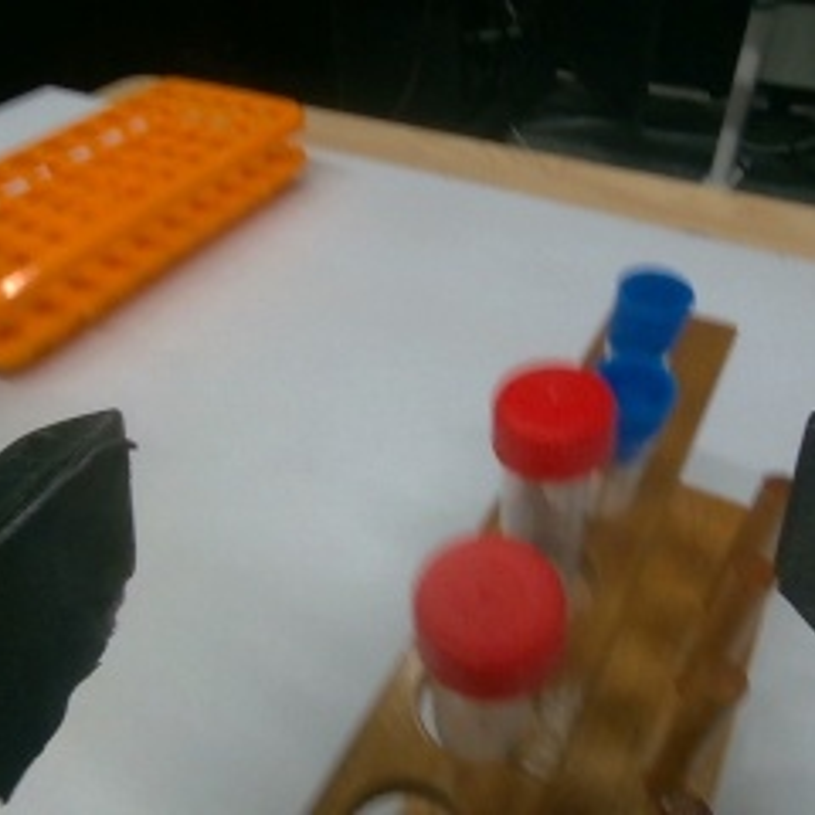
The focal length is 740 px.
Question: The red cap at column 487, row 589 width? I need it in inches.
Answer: approx. 0.8 inches

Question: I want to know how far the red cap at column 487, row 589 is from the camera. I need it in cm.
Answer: approx. 9.9 centimeters

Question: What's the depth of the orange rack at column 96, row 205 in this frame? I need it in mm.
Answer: approx. 371 millimeters

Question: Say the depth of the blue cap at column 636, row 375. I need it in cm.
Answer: approx. 14.3 centimeters

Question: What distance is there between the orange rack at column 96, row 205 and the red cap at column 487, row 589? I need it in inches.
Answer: approx. 13.3 inches

